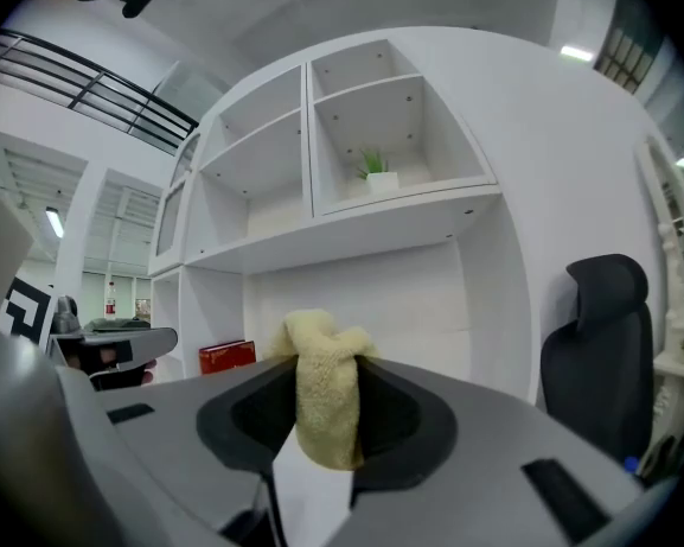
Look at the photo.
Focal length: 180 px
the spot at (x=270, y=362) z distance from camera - 93 mm
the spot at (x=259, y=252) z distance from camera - 374 mm
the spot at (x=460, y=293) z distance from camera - 418 mm
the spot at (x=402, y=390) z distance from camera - 65 mm
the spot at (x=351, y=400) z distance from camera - 85 mm
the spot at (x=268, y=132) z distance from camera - 371 mm
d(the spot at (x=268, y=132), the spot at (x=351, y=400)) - 560 mm
